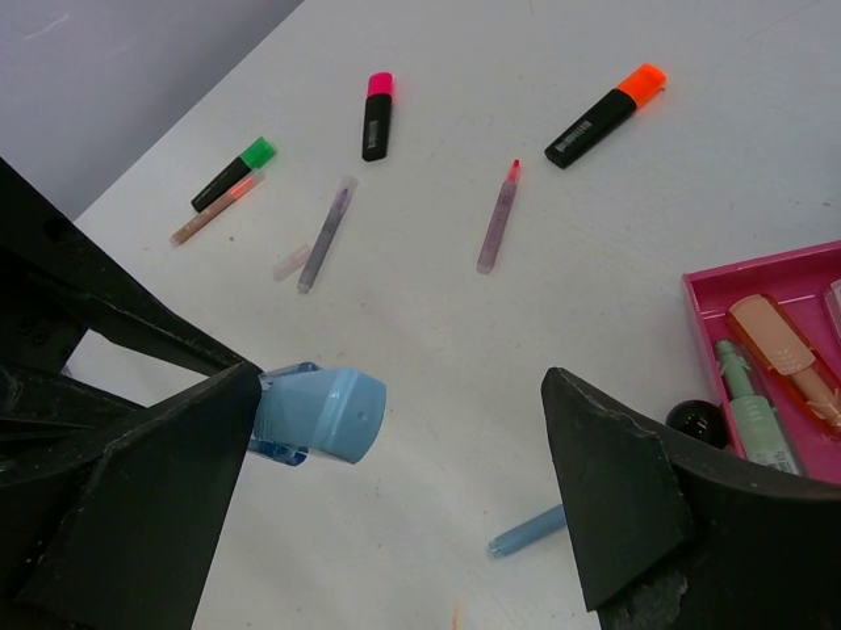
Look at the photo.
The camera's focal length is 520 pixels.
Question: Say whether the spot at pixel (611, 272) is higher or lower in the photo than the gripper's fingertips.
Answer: Higher.

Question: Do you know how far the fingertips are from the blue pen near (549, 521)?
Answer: About 7.6 inches.

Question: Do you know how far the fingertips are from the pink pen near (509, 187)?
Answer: About 11.8 inches.

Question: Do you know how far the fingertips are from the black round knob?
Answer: About 7.5 inches.

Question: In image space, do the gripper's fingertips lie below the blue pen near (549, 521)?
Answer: No.

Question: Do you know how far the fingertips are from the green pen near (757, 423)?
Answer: About 8.5 inches.

